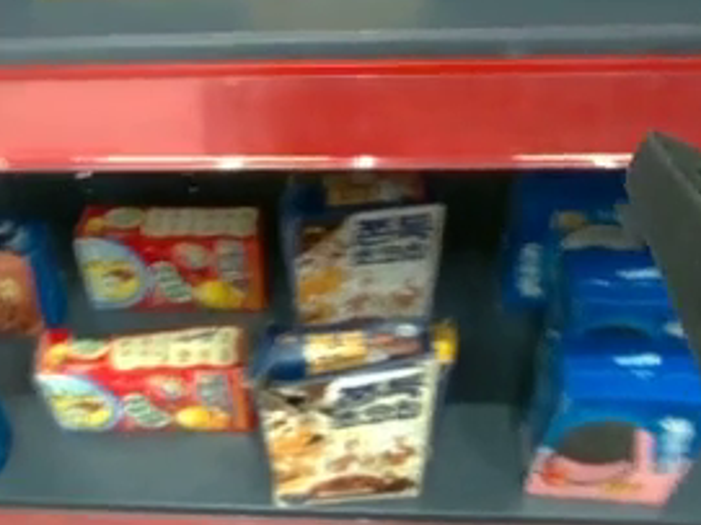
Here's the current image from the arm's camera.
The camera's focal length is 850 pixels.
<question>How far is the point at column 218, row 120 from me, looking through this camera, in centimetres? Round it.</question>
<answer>32</answer>
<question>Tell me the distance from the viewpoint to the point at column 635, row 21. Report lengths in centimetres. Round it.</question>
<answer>32</answer>
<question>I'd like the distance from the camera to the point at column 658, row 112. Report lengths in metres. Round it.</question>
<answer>0.32</answer>
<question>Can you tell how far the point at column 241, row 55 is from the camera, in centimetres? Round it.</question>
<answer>32</answer>
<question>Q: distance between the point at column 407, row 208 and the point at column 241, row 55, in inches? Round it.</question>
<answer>13</answer>
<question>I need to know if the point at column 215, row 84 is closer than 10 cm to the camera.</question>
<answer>no</answer>
